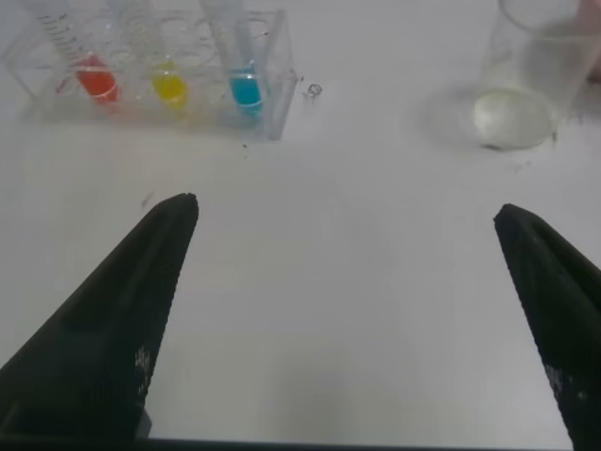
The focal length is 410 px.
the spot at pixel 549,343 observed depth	9.2 cm
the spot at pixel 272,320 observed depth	28.3 cm
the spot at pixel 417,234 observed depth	30.3 cm
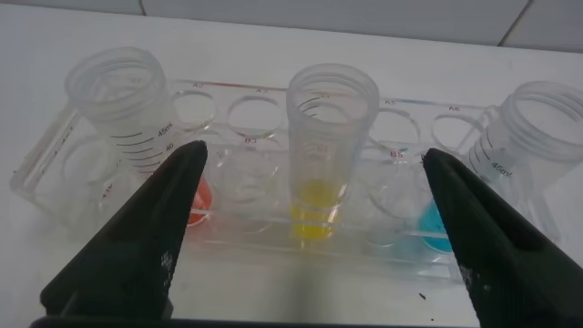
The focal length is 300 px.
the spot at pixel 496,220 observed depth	8.3 cm
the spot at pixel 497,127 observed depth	10.5 cm
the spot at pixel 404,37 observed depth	32.5 cm
